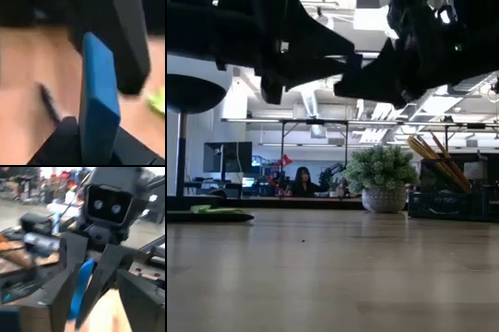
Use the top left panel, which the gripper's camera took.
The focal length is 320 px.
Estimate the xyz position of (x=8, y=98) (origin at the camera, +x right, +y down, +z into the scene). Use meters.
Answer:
(-0.088, 0.019, 0.365)

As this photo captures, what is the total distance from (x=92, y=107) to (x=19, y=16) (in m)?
0.065

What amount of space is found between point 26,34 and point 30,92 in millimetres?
152

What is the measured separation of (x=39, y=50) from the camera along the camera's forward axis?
459 millimetres

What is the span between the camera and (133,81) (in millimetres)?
92

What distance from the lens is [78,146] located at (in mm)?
82

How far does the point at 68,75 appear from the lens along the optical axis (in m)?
0.417

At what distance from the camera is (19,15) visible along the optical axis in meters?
0.122

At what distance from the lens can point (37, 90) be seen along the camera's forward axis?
383 mm

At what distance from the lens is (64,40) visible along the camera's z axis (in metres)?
0.493

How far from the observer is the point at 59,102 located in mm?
368

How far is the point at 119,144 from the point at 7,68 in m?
0.352

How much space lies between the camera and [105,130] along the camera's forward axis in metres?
0.073

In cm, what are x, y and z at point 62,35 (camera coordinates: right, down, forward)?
(-3.3, -7.6, 50.5)

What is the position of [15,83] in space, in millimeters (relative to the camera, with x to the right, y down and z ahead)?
(-84, 2, 390)
